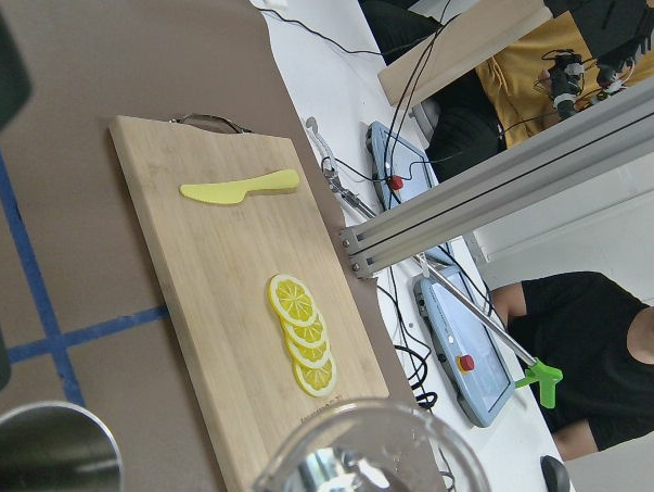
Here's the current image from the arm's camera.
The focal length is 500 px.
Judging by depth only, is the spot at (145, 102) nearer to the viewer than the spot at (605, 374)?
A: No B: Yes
B
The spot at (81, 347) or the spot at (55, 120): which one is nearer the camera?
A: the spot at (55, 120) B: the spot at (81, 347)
B
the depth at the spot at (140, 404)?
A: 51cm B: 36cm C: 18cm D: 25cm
B
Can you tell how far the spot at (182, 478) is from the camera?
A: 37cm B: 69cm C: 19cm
A
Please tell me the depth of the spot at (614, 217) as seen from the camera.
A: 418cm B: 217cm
B
